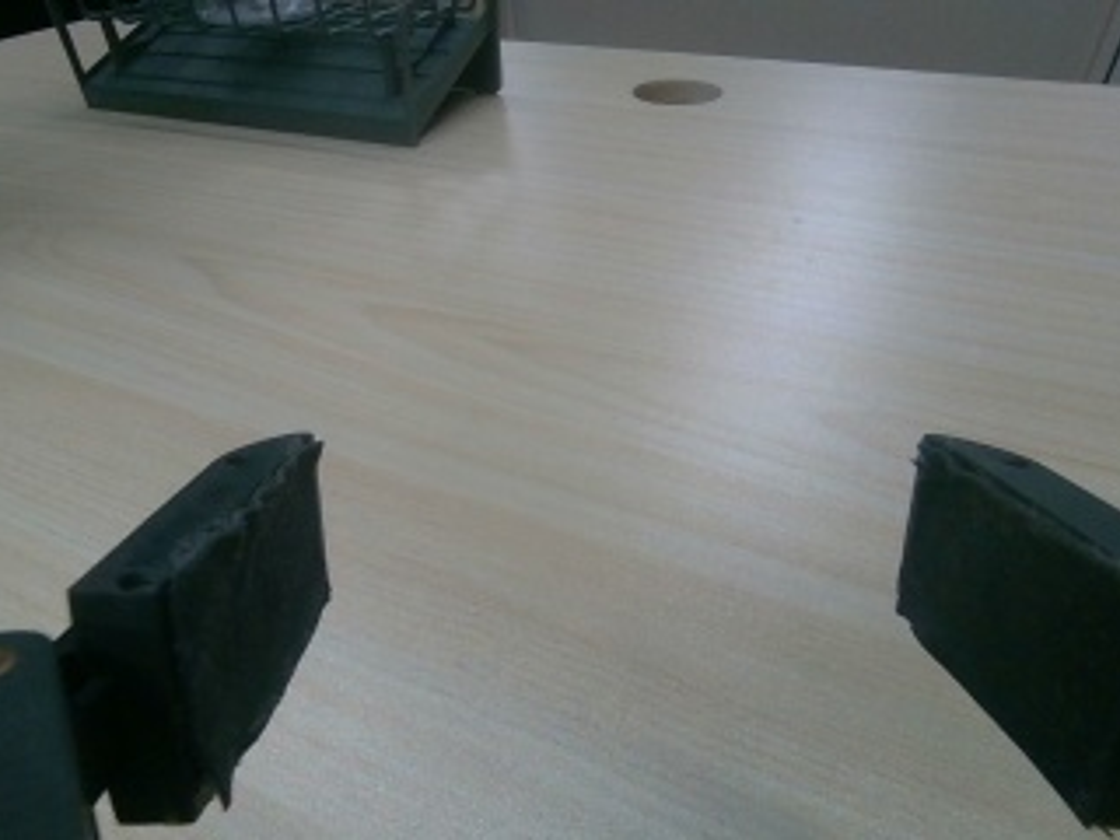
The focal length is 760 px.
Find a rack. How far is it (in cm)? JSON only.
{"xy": [309, 78], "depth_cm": 39.7}
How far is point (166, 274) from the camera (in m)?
0.277
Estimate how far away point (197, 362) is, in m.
0.232
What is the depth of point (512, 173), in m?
0.339
